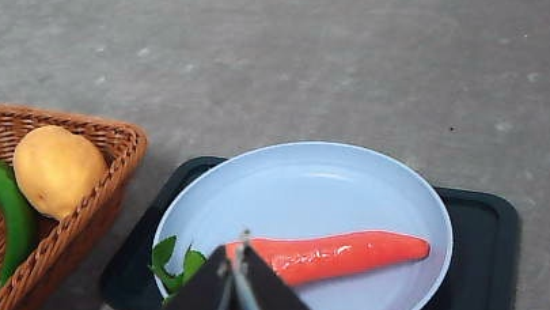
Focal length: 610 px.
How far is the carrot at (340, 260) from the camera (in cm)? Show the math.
Physical span ≈ 2.6 cm
Edge pixels: (339, 235), (342, 276)
Apparent span = √((342 - 339)² + (276 - 235)²) = 41 px
Depth = focal length · physical span / apparent span = 610 · 2.6 / 41 = 38.7 cm
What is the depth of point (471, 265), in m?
0.400
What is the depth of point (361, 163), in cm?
46.5
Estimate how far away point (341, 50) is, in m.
0.654
